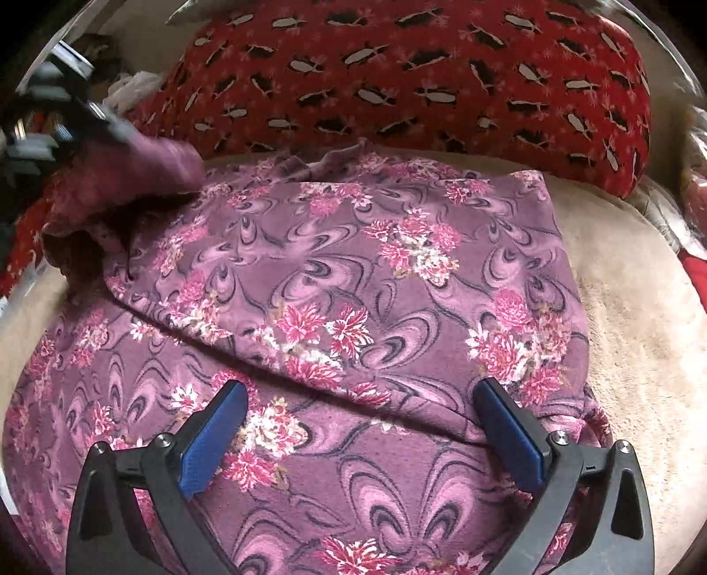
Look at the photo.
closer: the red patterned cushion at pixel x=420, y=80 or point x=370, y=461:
point x=370, y=461
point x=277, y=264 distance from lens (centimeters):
13
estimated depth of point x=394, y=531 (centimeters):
6
